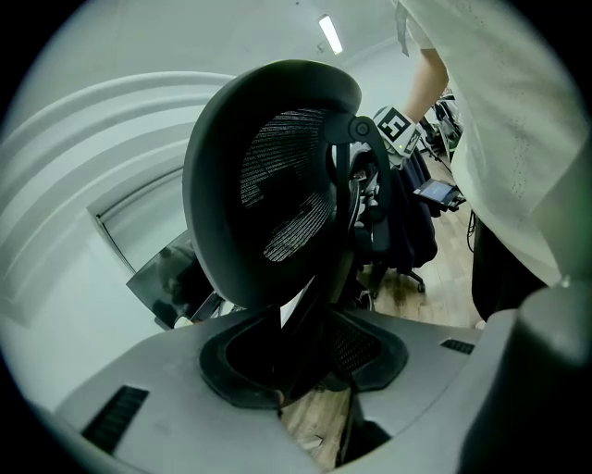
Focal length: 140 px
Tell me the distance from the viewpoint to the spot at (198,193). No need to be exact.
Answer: The depth is 6 cm.
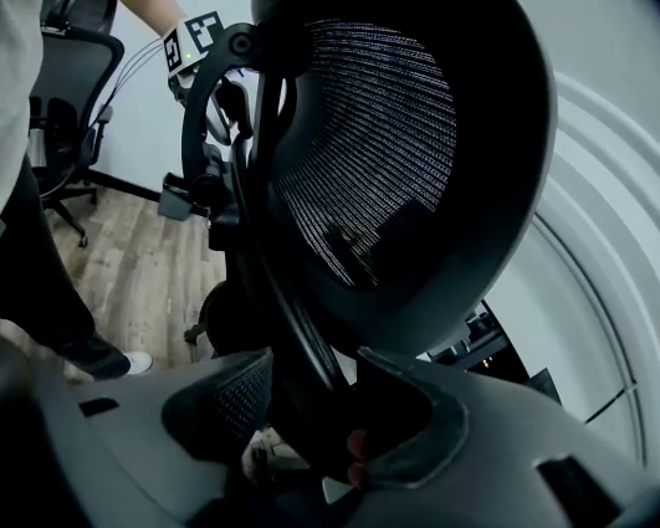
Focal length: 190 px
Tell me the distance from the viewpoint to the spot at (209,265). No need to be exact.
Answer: The depth is 120 cm.
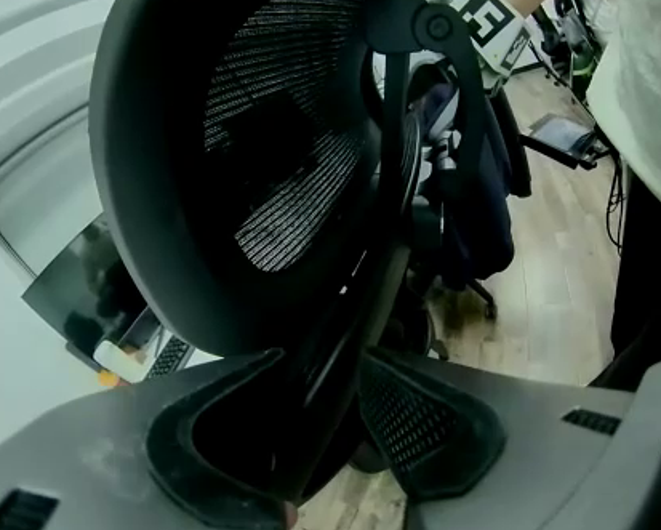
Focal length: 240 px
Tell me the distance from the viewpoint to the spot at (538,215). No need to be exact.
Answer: The depth is 113 cm.
